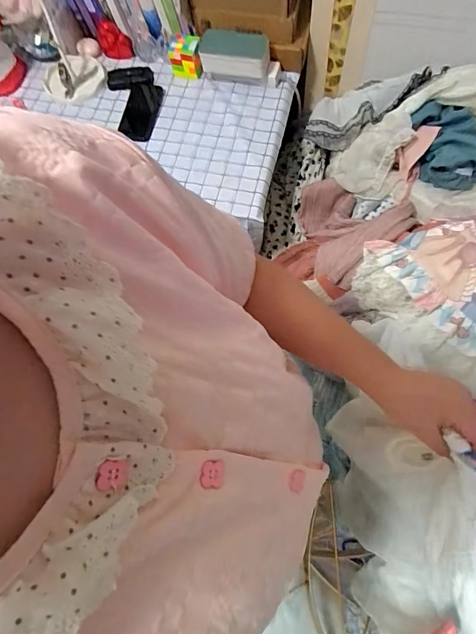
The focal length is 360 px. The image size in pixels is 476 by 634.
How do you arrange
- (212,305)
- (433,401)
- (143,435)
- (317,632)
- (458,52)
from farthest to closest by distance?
(458,52) → (317,632) → (433,401) → (212,305) → (143,435)

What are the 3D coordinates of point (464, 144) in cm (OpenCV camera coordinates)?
(46.8, -35.4, 71.1)

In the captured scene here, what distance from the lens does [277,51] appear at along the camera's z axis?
0.85 metres

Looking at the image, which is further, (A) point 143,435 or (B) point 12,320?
(A) point 143,435

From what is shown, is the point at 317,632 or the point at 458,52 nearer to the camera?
the point at 317,632

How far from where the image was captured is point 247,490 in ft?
0.76

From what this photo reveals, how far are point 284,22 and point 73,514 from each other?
0.97m

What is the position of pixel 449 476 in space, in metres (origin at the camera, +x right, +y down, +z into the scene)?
(0.213, 0.160, 0.337)

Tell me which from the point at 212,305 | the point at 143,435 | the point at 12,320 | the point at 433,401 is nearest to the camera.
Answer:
the point at 12,320

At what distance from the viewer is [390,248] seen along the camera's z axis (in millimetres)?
695

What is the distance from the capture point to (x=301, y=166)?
954 mm

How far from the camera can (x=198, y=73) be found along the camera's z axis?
876mm

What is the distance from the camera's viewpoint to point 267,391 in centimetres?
25.8

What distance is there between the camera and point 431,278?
0.66 m

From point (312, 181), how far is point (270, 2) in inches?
14.37

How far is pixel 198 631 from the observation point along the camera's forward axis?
192 mm

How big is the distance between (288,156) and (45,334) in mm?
968

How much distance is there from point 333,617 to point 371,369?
2.126ft

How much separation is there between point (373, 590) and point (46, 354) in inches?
23.74

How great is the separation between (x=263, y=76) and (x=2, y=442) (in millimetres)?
926

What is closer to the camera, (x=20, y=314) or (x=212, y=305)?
(x=20, y=314)

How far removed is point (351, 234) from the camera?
798mm

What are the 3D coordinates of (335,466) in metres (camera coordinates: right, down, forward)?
(0.202, 0.308, 0.707)
